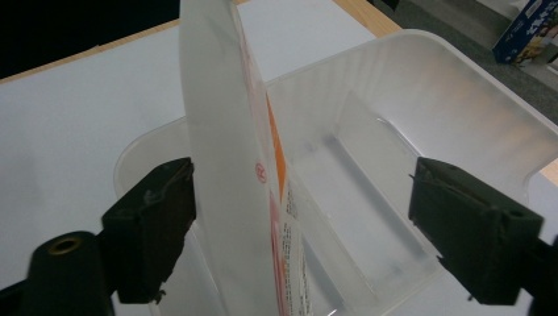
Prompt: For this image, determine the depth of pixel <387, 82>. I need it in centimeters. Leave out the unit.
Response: 24.0

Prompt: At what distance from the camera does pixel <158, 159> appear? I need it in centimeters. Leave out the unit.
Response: 17.4

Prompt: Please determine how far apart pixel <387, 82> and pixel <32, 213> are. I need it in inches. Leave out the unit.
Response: 12.4

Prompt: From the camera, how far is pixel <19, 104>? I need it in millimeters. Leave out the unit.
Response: 289

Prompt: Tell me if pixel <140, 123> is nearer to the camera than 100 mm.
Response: no

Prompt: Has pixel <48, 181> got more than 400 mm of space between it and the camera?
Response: no

